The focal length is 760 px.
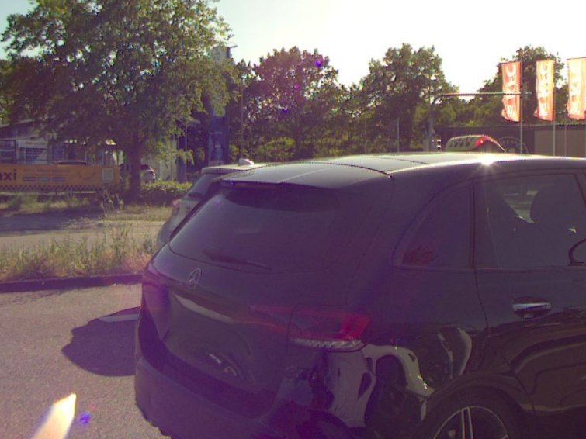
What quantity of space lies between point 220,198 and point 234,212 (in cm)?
9

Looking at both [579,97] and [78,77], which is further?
[579,97]

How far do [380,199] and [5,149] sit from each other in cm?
3586

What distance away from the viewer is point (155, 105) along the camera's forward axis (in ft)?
87.5

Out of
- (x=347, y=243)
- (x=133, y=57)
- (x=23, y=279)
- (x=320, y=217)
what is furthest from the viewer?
(x=133, y=57)

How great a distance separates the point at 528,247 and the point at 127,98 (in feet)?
78.1

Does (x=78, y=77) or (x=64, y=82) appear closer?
(x=64, y=82)

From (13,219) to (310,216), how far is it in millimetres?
20327

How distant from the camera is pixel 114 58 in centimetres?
2584

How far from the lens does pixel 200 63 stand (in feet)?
90.1

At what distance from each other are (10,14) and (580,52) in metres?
38.9

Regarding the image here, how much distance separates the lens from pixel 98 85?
28.9m

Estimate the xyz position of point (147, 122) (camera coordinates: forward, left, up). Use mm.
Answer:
(26160, 5120, 3255)

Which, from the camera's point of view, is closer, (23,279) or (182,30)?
(23,279)

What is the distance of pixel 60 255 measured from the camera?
29.6ft

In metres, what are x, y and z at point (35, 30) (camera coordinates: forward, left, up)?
(24.54, 8.60, 6.00)

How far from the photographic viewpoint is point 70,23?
24677 millimetres

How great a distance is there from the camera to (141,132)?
91.5 feet

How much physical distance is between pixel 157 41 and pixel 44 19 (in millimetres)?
4792

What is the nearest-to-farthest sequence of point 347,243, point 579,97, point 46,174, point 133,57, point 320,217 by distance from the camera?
point 320,217 < point 347,243 < point 133,57 < point 46,174 < point 579,97

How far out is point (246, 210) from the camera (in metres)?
2.55

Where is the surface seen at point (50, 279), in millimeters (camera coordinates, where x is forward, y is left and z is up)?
(8564, 2760, -654)

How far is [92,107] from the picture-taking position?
87.6ft
